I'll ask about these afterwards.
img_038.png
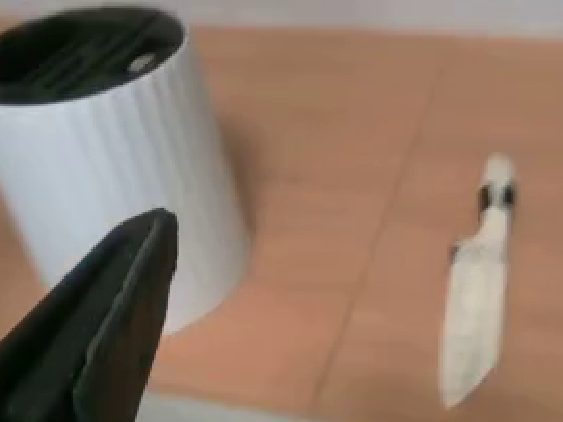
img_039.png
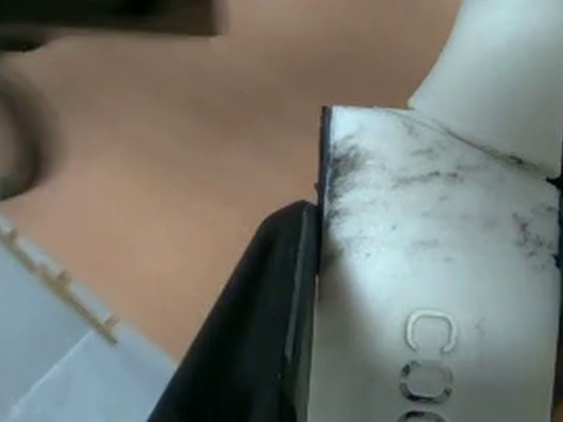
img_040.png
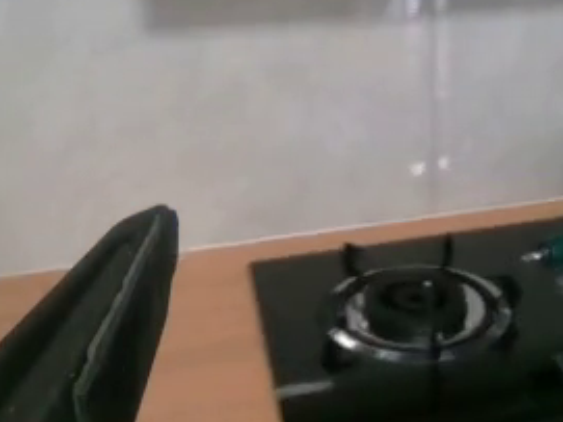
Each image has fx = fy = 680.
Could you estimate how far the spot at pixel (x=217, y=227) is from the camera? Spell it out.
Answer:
thirty-eight inches
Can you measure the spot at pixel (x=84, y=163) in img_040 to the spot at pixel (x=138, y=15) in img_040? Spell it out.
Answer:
eight inches
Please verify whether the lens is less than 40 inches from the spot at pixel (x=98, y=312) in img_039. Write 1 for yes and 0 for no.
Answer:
1
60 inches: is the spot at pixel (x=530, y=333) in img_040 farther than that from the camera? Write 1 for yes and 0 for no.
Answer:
0
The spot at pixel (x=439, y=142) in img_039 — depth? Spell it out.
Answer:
five inches
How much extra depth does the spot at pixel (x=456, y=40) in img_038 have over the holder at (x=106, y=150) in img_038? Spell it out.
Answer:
fifteen inches
